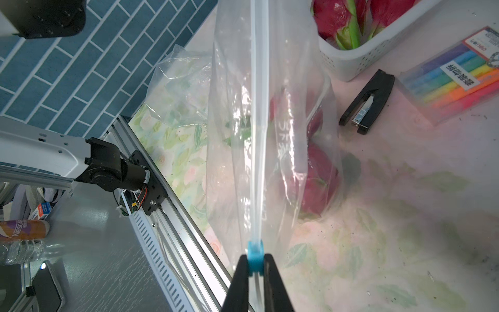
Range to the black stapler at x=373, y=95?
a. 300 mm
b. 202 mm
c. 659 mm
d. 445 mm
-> a.
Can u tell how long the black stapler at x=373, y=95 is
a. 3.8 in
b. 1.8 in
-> a.
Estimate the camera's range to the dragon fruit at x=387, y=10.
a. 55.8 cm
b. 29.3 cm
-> b.
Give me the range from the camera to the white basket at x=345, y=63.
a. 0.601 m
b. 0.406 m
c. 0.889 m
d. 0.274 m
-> d.
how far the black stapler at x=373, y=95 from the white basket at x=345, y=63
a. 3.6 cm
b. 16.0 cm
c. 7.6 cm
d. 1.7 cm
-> c.
